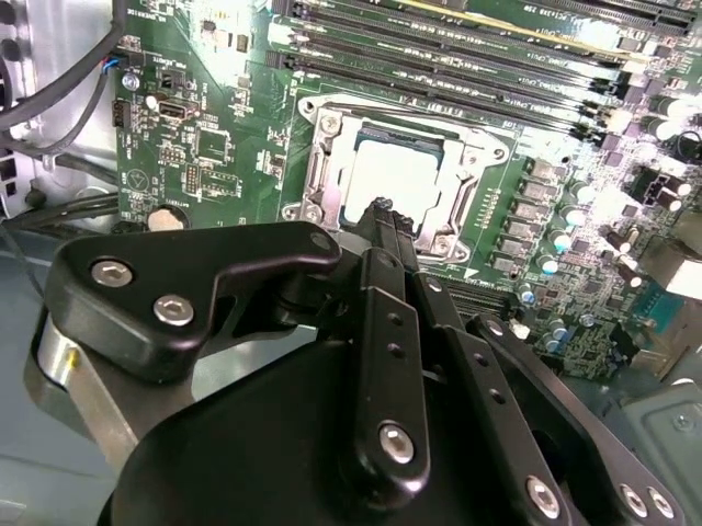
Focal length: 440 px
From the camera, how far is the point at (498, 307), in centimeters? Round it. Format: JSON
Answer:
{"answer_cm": 24}
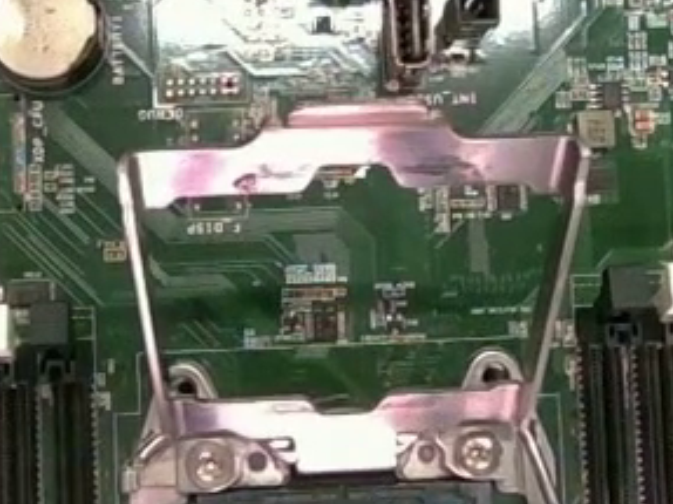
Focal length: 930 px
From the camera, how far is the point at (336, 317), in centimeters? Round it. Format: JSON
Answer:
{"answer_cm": 17}
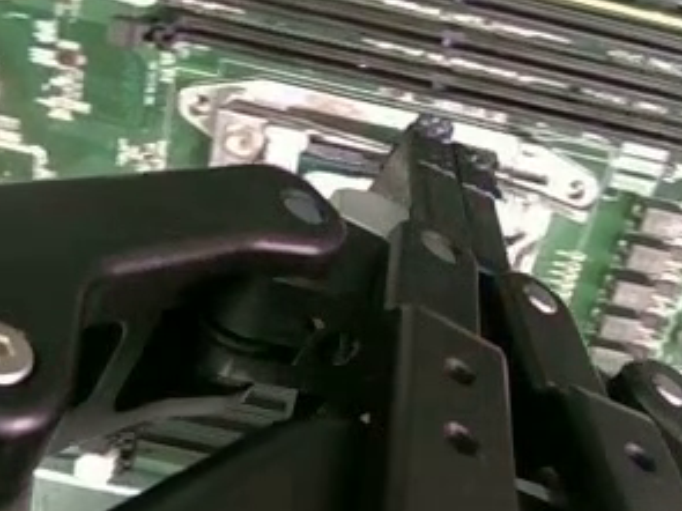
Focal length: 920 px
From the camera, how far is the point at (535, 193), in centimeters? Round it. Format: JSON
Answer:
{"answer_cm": 22}
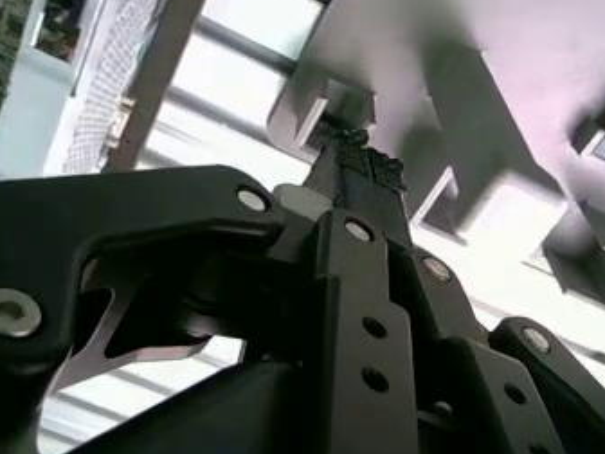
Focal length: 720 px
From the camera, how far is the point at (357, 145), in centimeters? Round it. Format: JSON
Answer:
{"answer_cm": 17}
